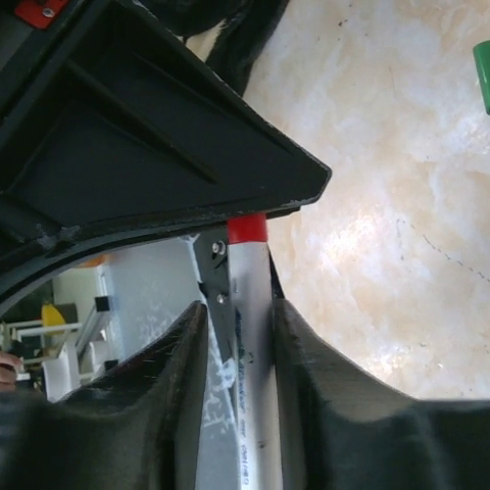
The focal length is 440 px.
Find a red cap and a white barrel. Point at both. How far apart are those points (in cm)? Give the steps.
Red cap: pixel (247, 230), depth ≈ 13.5 cm
White barrel: pixel (249, 307), depth ≈ 13.7 cm
Offset in the image plane ≈ 2.4 cm
Depth offset = 13.7 - 13.5 = 0.2 cm
Total distance = sqrt(offset in the image plane^2 + depth offset^2) = sqrt(2.4^2 + 0.2^2) = 2.4 cm
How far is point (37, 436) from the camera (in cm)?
3.5
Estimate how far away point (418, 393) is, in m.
0.243
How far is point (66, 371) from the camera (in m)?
0.958
